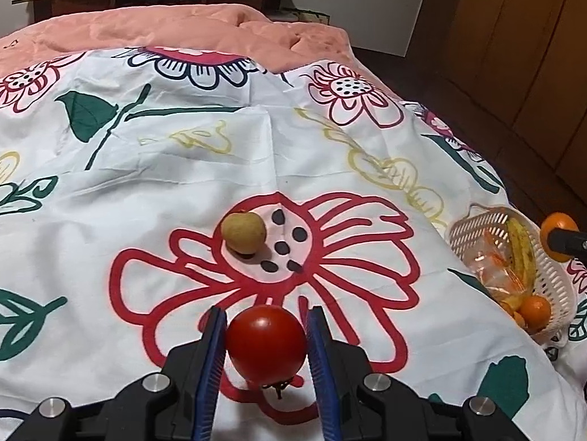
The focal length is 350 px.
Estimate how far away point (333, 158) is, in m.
0.294
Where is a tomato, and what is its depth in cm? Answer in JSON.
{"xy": [266, 340], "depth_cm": 11.3}
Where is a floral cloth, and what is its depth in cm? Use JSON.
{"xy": [26, 253], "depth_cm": 16.1}
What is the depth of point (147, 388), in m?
0.077
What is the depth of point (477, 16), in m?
1.592
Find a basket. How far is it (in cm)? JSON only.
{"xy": [552, 282], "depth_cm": 30.8}
